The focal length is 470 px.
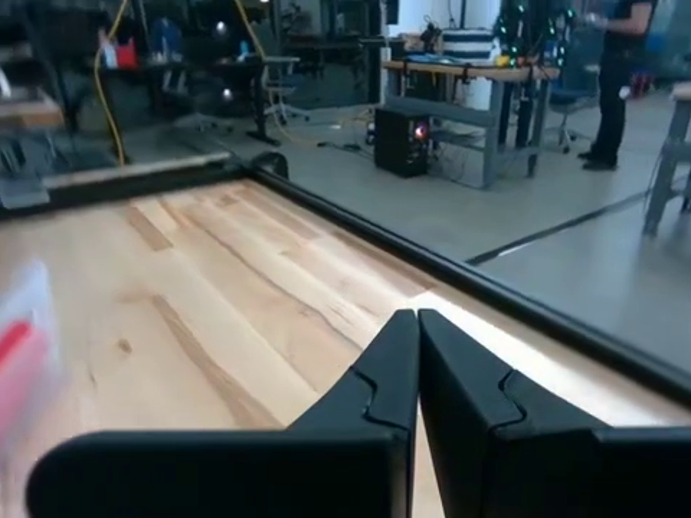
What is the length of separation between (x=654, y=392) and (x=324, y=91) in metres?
5.119

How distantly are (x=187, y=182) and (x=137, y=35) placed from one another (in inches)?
140.87

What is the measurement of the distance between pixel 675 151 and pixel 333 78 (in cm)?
347.9

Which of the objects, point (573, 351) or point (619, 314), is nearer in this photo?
point (573, 351)

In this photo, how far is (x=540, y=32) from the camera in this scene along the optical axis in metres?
3.161

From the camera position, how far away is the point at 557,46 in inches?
128.49

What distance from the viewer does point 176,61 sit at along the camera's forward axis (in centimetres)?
391.9

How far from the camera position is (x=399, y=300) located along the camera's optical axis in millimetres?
443

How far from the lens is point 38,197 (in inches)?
25.71

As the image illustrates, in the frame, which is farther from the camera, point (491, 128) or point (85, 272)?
point (491, 128)

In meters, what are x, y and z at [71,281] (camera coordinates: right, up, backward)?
(-0.273, -0.022, -0.488)

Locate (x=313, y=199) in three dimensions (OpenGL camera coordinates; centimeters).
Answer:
(-4.4, 8.4, -66.5)

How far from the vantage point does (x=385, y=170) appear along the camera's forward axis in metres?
3.649

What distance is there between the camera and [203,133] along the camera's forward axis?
4.565m

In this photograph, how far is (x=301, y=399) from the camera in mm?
326

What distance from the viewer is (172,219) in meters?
0.635

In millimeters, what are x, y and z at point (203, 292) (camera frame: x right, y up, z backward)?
(-134, -32, -460)

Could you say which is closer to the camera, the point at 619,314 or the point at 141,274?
the point at 141,274

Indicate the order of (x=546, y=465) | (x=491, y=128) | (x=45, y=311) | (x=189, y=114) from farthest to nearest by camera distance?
1. (x=189, y=114)
2. (x=491, y=128)
3. (x=45, y=311)
4. (x=546, y=465)

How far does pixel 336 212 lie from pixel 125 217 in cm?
27.8

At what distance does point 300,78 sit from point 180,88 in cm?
121.1

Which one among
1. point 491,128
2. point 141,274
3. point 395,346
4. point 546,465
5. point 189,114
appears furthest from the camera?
point 189,114

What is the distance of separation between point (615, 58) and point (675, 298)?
228.8cm
